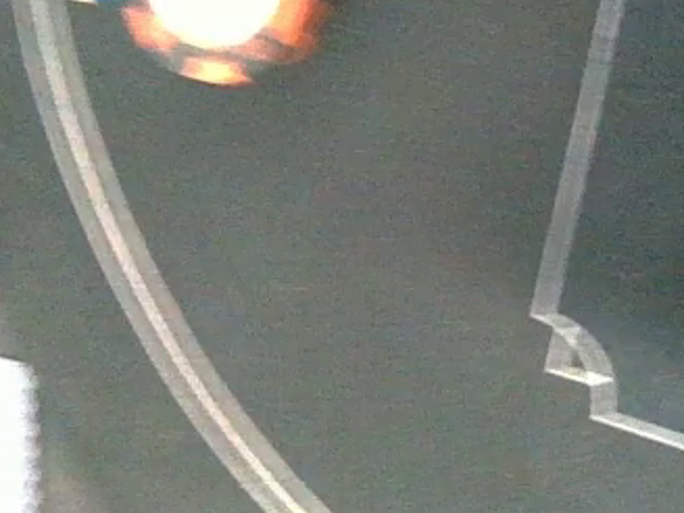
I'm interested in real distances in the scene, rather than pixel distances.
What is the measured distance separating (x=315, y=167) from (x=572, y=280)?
0.182 ft

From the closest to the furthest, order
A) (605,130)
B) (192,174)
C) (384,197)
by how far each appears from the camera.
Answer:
(605,130) < (384,197) < (192,174)

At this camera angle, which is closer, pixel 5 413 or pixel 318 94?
pixel 318 94

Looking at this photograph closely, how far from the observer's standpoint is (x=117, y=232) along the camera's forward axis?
0.193 m

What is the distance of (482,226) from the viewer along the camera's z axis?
146 mm

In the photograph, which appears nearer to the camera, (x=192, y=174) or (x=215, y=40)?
(x=215, y=40)

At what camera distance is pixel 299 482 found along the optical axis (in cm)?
17.1

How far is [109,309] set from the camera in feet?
0.644

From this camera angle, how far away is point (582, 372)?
138 millimetres

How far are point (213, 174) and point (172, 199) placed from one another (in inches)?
0.51

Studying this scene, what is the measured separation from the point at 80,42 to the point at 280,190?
65mm

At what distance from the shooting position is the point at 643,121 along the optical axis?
13.0cm

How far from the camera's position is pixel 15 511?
0.221 m

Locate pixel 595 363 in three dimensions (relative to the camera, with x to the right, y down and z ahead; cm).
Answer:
(4.3, 1.8, 13.7)

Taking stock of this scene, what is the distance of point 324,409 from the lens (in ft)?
0.546

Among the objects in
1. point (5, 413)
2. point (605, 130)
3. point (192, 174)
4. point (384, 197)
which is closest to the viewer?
point (605, 130)

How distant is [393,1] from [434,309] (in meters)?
0.058

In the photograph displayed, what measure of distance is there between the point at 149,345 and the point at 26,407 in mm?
48

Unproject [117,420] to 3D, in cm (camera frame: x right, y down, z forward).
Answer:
(-5.3, 3.9, 19.8)

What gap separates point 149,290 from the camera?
7.44 inches

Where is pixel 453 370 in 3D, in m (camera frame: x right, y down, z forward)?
(0.021, 0.021, 0.151)

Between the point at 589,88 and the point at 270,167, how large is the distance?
66mm

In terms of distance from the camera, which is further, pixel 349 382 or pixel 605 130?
pixel 349 382
